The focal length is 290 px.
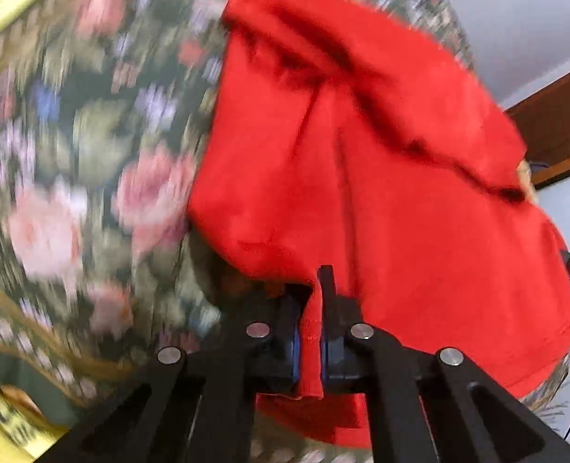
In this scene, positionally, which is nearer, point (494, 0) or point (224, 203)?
point (224, 203)

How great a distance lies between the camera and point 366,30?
237mm

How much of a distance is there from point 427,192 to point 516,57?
2.19 metres

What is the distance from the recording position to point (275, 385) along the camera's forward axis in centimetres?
7.0

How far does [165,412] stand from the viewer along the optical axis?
5.2cm

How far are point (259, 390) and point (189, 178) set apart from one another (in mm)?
137

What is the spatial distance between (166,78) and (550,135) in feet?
7.71

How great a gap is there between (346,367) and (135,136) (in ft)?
0.53

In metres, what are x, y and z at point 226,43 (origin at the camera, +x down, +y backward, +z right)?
(-0.167, -0.216, -0.058)

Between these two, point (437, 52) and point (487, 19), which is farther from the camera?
point (487, 19)

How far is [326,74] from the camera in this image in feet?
0.73

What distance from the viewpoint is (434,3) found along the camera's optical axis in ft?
1.42

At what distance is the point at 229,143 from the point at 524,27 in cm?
215.0

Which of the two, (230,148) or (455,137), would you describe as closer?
(230,148)

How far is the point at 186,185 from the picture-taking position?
0.17 m

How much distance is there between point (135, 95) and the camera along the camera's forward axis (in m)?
0.15

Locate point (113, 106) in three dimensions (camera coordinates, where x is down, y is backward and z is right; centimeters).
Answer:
(-7.4, -14.3, -10.9)

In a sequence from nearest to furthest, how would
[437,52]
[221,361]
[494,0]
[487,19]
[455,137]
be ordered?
1. [221,361]
2. [455,137]
3. [437,52]
4. [494,0]
5. [487,19]

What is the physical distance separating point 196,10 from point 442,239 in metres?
0.31

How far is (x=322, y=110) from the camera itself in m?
0.21

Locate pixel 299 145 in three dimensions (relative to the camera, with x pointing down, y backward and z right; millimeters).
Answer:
(-61, -198, 10)

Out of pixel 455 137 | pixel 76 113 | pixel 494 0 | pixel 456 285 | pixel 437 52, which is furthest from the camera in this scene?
pixel 494 0

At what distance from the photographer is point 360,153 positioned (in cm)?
20.1
